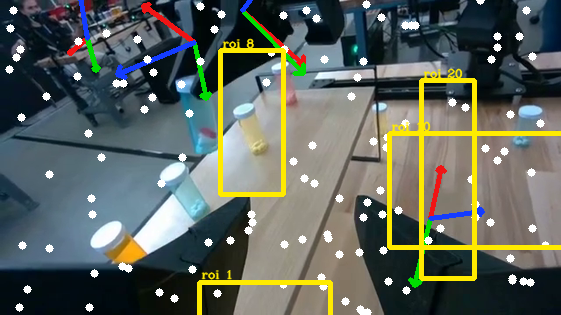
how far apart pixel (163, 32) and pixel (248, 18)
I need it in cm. 396.6 centimetres
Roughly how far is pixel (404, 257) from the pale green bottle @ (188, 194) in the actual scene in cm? 25.2 centimetres
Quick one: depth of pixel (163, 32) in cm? 356.7 centimetres
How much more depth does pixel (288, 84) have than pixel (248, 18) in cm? 22.0 centimetres
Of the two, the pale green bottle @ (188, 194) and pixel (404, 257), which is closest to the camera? pixel (404, 257)
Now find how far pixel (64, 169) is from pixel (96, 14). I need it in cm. 169.7 centimetres
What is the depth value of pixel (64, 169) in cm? 263.9 centimetres
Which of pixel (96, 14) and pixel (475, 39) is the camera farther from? pixel (96, 14)
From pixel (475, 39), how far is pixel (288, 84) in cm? 35.6 centimetres
